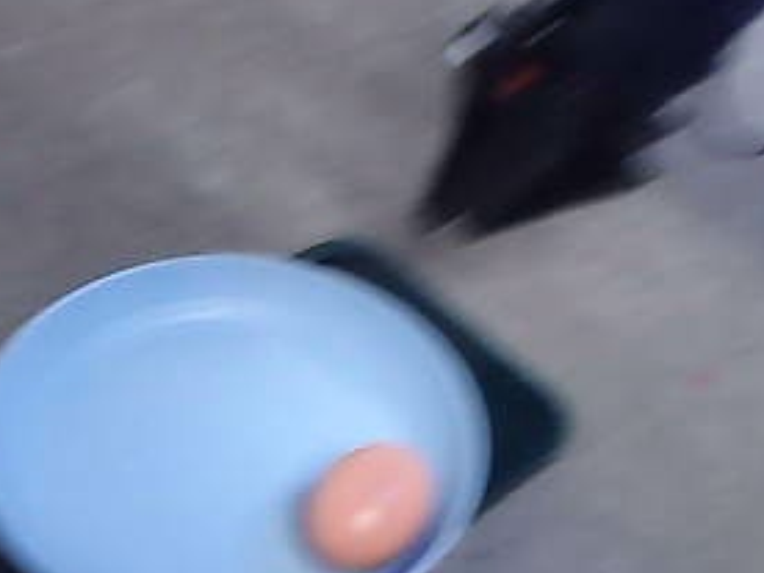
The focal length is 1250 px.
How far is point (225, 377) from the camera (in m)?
0.566
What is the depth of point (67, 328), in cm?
54.8
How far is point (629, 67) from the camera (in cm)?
47.2
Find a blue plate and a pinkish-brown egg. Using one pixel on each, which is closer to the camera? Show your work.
Blue plate: at (156, 422), depth ≈ 54.4 cm
Pinkish-brown egg: at (372, 505), depth ≈ 49.0 cm
Compare the depths: 49.0 < 54.4
Closer to the camera: pinkish-brown egg
